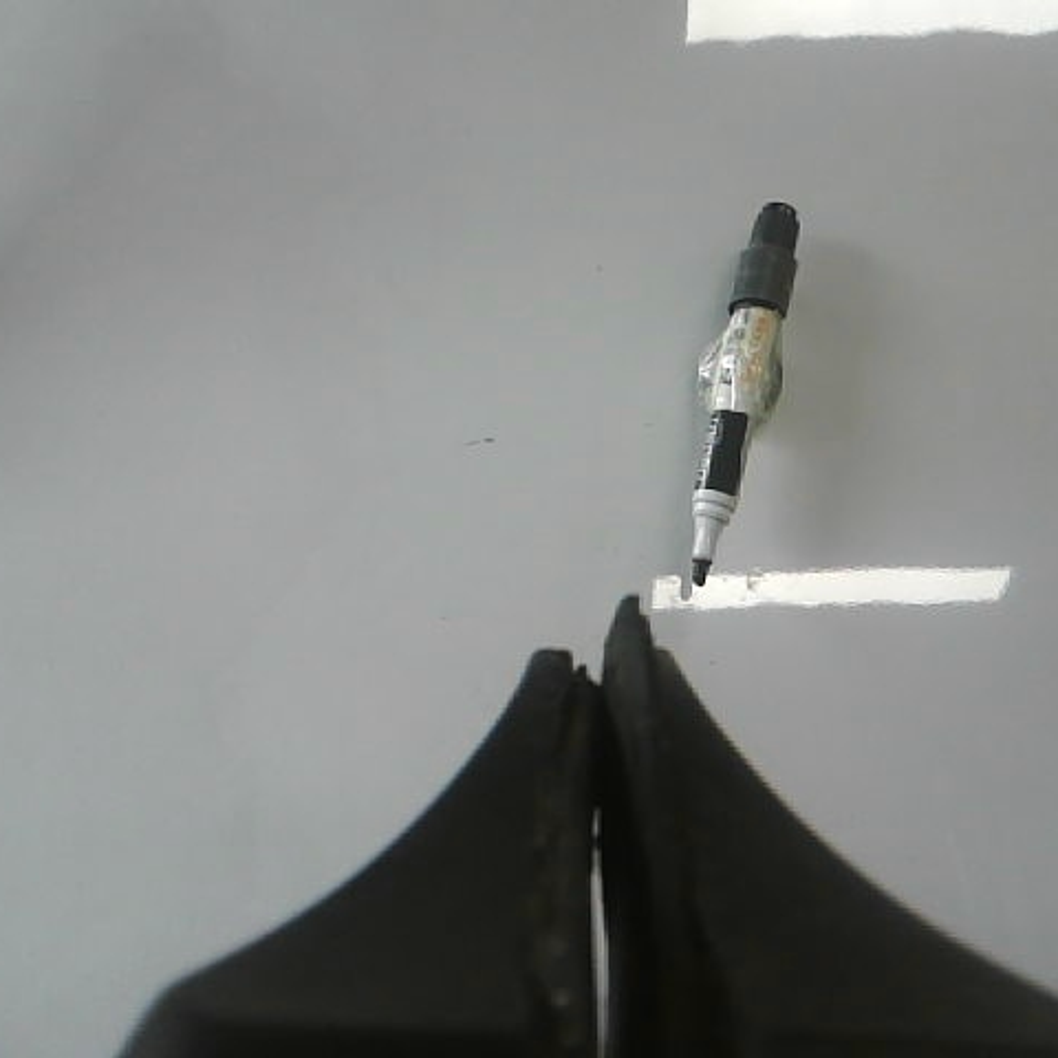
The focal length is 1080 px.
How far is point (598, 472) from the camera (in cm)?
37.9
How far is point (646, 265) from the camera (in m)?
0.40
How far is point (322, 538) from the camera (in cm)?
37.3
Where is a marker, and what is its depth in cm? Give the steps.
Location: (739, 373)
Opposite edges: (718, 543), (762, 211)
Size in pixels = √((762 − 718)² + (543 − 211)²) = 335 px
True size ≈ 11.9 cm
Depth = focal length × true size / size in pixels = 1080 × 11.9 / 335 = 38.4 cm
